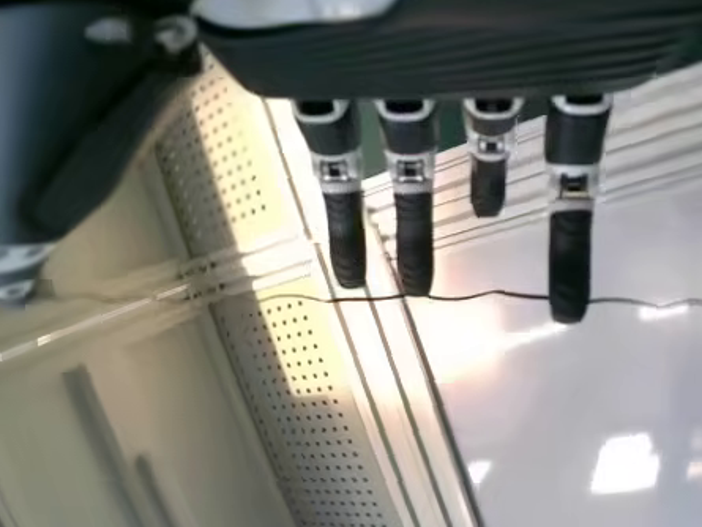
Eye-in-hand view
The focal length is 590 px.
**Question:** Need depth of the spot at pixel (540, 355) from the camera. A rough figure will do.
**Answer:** ~67 cm.

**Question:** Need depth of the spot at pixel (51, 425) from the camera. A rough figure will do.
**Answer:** ~67 cm.

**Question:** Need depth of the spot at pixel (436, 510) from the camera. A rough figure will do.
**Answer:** ~78 cm.

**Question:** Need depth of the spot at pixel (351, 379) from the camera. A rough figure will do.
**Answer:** ~80 cm.

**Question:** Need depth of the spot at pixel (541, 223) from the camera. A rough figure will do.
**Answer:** ~64 cm.

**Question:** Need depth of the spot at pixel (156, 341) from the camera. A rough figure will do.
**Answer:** ~83 cm.

